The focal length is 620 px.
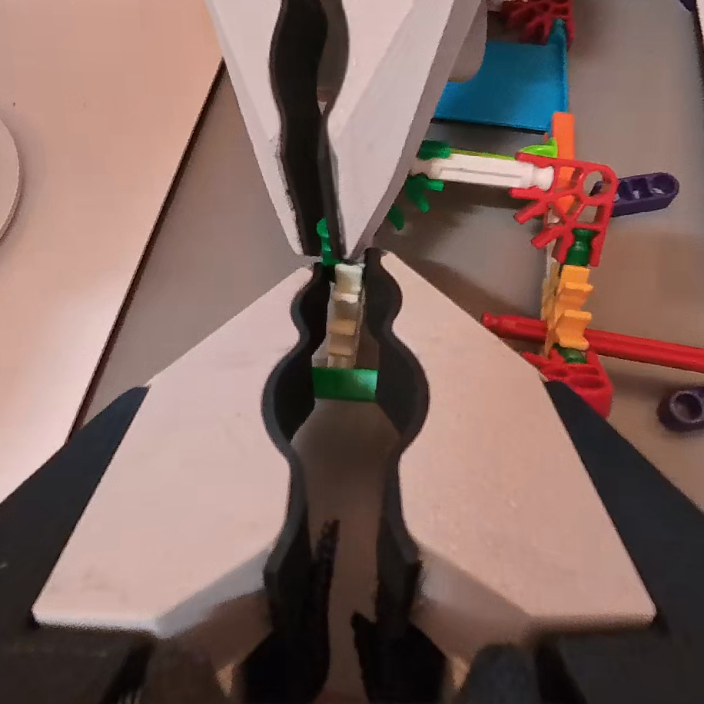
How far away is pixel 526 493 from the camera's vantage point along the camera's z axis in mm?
78

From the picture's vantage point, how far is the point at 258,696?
142 mm

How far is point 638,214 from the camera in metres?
0.183

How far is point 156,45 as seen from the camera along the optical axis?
0.698 feet

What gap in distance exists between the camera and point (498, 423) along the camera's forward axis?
0.289 ft

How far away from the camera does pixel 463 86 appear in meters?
0.197

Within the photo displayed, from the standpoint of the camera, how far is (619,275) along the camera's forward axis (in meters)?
0.176

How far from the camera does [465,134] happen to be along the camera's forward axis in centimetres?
19.5
